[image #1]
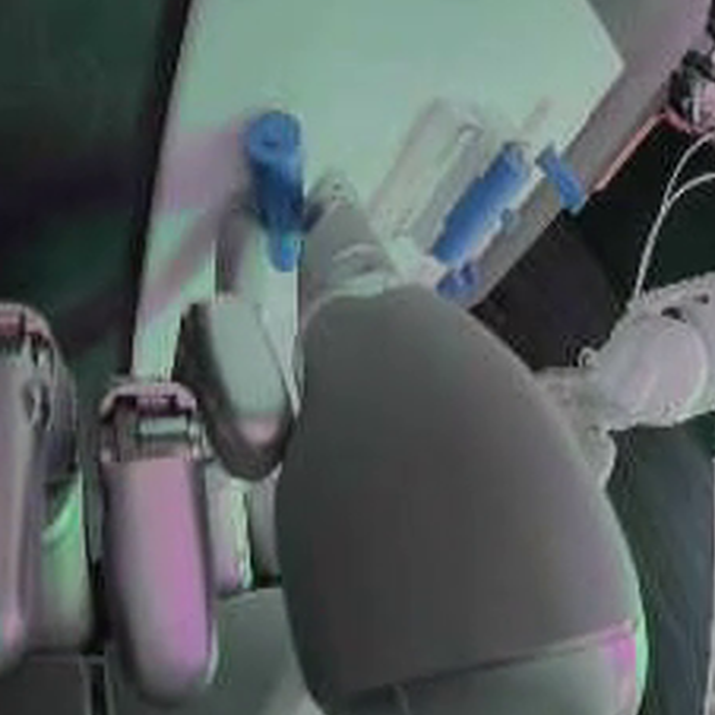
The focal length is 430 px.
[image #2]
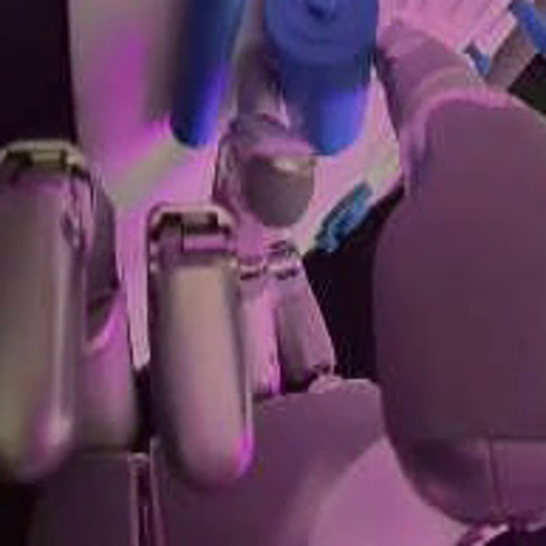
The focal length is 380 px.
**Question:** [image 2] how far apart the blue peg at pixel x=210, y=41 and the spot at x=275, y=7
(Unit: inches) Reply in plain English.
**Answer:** 1.2 in

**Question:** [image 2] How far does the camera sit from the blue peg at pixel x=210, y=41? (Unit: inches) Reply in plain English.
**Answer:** Roughly 3.3 in.

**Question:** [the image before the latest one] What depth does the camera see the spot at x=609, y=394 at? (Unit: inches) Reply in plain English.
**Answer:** I'd say 14.2 in.

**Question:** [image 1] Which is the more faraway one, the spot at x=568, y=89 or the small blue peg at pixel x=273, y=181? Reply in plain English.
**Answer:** The spot at x=568, y=89 is further away.

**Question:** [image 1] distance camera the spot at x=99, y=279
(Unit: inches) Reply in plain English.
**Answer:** I'd say 4.2 in.

